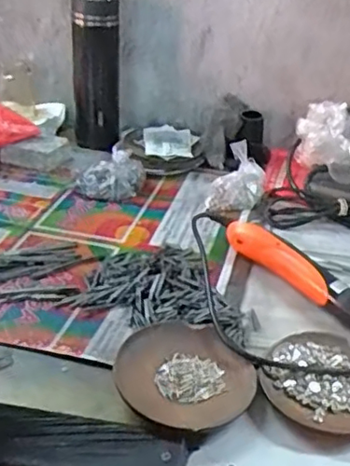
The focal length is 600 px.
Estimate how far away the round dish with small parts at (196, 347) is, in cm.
50.2
